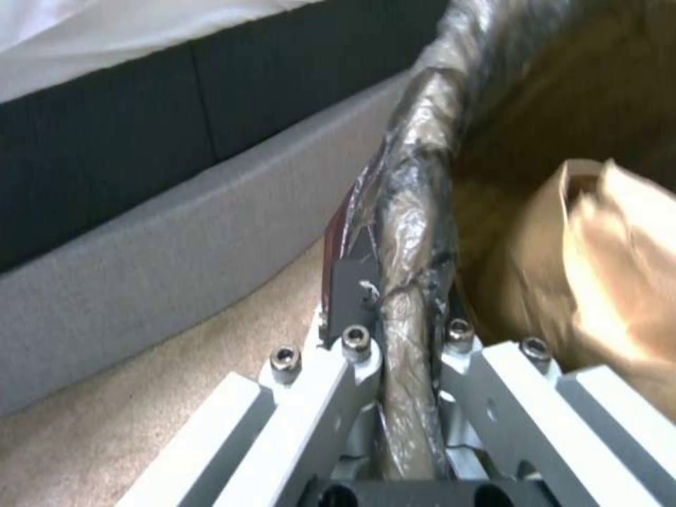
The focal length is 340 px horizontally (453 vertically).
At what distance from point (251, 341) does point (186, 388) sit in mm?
107

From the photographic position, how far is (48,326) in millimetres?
428

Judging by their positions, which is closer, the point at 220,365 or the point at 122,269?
the point at 122,269

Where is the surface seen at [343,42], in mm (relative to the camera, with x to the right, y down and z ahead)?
(10, -272, 576)

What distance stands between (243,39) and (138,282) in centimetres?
28.6

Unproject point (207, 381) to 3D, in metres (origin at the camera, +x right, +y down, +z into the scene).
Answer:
(-0.194, 0.138, 0.507)

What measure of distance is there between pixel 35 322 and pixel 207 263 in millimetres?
211

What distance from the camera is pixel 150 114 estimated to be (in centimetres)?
40.6

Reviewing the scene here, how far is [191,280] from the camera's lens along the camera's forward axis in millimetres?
522

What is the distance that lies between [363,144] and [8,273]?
558 millimetres

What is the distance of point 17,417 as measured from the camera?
46.5 centimetres

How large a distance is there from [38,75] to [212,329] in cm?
33.9

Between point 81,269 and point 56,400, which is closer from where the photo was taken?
point 81,269

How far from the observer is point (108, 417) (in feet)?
1.540

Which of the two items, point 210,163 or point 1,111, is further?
point 210,163

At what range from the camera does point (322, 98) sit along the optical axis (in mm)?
595

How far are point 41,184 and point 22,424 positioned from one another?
0.275m

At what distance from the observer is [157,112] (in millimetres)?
411

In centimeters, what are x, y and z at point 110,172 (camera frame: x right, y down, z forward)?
(-26.9, -7.5, 40.1)

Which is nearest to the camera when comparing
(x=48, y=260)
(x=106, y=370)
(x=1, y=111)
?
(x=1, y=111)

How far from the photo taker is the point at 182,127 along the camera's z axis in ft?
1.449

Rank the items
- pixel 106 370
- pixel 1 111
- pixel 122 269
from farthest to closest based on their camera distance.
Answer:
pixel 106 370 > pixel 122 269 > pixel 1 111

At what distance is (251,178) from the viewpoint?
51.5 centimetres
